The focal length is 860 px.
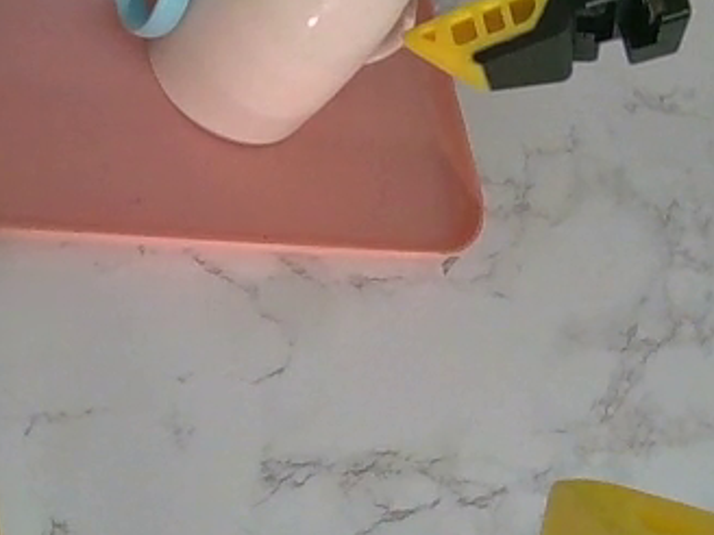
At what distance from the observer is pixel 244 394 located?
32.3 cm

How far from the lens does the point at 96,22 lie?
33.6 centimetres

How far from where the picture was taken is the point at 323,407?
0.342 meters

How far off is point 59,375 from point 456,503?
0.177 metres

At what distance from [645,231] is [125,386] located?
0.349 m

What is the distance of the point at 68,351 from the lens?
286 millimetres

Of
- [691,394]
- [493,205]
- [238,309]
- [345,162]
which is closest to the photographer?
[238,309]

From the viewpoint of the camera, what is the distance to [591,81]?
1.810 feet

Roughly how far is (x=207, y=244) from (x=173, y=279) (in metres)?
0.022

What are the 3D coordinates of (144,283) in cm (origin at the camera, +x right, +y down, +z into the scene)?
(-8.0, 0.6, 31.2)

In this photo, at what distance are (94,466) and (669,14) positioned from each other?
0.249 meters

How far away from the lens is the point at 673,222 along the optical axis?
0.549 meters

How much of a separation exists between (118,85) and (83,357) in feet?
0.370

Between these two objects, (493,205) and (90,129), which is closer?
(90,129)

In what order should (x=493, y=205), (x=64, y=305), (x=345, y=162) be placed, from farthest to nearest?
(x=493, y=205), (x=345, y=162), (x=64, y=305)

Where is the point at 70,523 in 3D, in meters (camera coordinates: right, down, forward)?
(-0.092, 0.083, 0.267)

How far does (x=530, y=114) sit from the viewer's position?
0.499 meters

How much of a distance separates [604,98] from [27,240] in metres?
0.389

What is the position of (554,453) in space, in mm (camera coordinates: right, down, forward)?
(91, 87, 413)

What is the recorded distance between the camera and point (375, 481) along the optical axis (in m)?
0.346

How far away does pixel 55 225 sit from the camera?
0.295 metres

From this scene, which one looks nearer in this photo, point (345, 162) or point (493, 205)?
point (345, 162)

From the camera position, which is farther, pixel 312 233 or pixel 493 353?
pixel 493 353
